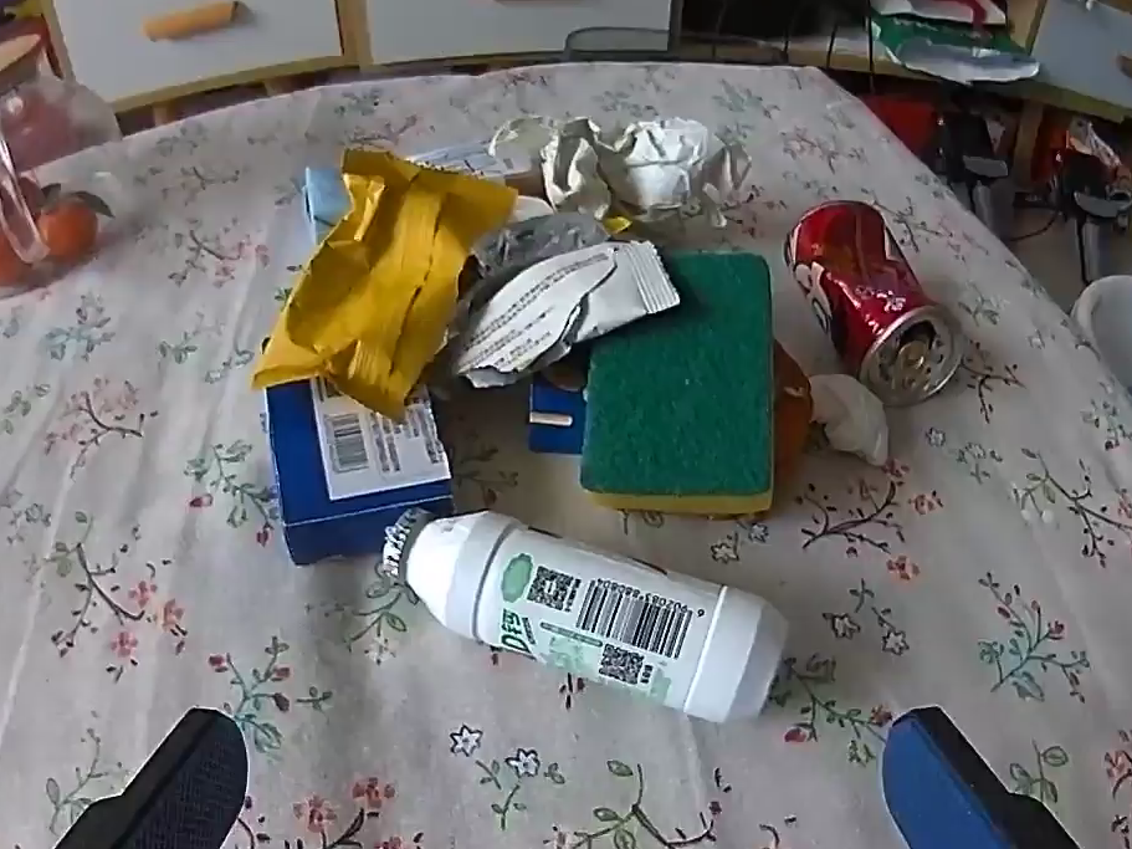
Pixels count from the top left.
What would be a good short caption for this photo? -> Assorted litter on a floral tablecloth
Is the breadth of the bottle near (593, 608) smaller than 1 cm? True or false? -> False.
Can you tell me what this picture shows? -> A table with a floral cloth holds a jumble of items, including a white bottle, a dented can, a sponge, a blue box, crumpled paper and wrappers, with two gripper fingers at the bottom edge.
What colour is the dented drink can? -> The can is red.
Need the bottle near (593, 608)'s length. I need it in cm. -> 11.7
